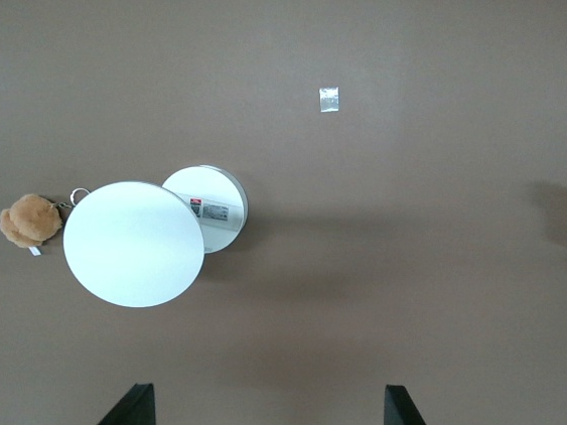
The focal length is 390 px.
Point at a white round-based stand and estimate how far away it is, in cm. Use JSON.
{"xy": [215, 195], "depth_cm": 51.6}
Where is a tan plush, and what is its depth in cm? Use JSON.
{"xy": [31, 221], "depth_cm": 52.6}
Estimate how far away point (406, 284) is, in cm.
57.4
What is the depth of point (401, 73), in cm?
49.9
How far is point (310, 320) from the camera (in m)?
0.592
